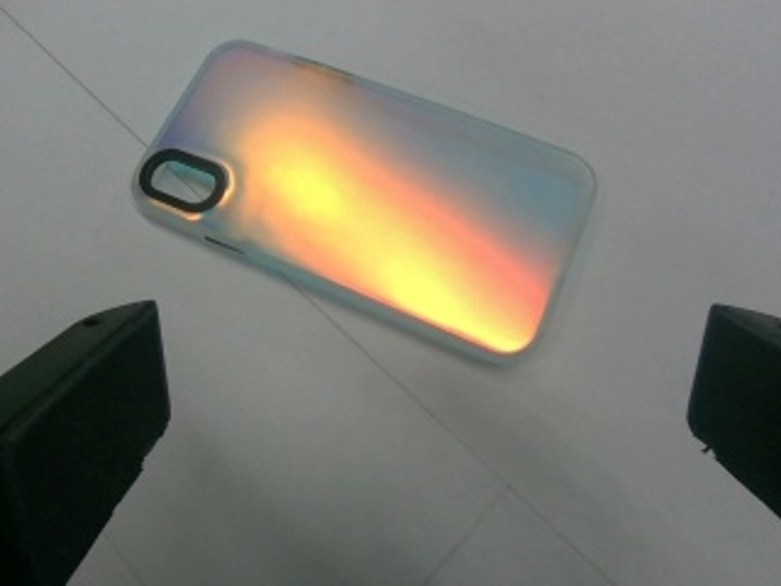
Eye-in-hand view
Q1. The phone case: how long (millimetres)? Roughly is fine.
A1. 146 millimetres

